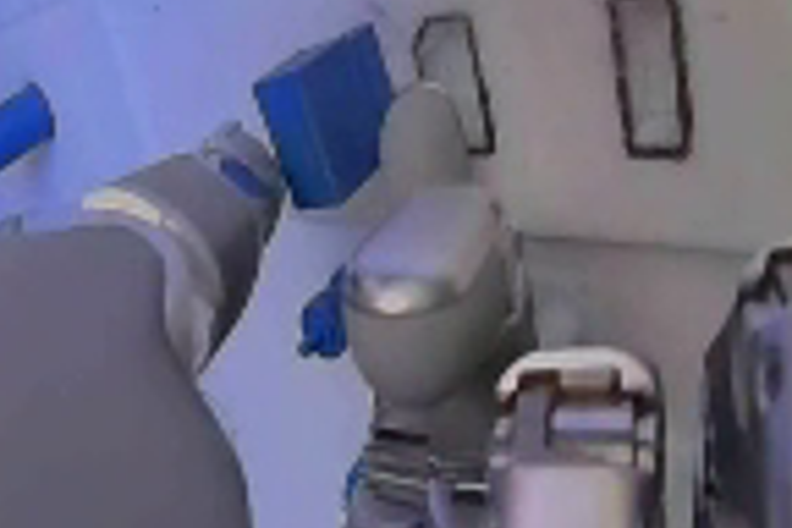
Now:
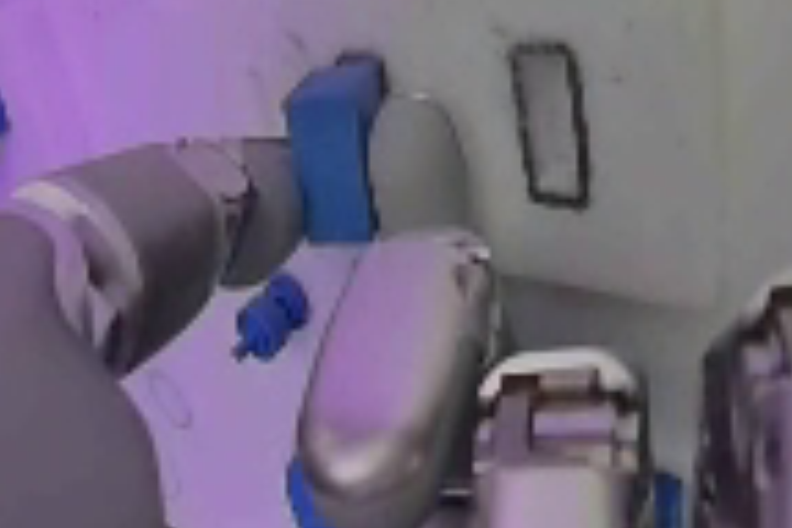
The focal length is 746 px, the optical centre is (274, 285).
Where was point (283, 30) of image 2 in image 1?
[364, 0]
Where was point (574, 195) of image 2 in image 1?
[674, 145]
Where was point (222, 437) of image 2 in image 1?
[270, 462]
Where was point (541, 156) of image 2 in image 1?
[639, 108]
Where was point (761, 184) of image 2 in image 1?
out of view
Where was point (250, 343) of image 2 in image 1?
[314, 341]
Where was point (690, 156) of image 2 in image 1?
out of view
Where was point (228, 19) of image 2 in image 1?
out of view
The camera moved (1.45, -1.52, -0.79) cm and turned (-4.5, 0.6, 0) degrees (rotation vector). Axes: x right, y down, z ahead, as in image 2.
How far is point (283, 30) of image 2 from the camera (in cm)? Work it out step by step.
Match in image 1: (364, 0)
Lens distortion: too large to triangulate
Depth ≈ 14.8 cm
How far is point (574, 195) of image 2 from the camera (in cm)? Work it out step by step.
Match in image 1: (674, 145)
Lens distortion: too large to triangulate
Depth ≈ 12.0 cm
